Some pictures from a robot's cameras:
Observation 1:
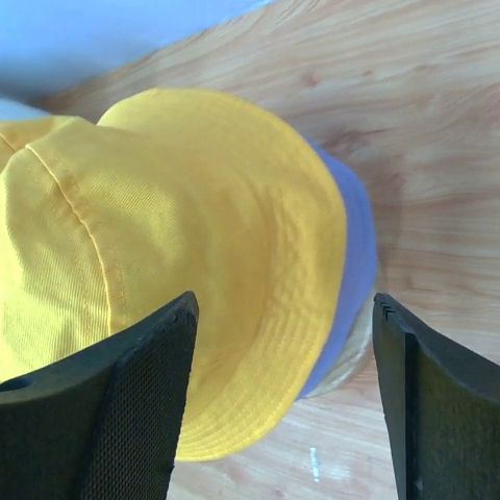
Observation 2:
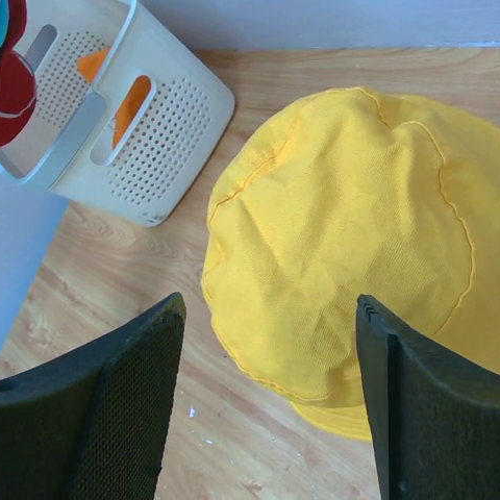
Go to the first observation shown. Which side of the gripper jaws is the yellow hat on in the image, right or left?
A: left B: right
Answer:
A: left
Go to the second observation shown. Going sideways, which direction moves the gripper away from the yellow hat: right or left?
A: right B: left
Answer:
B: left
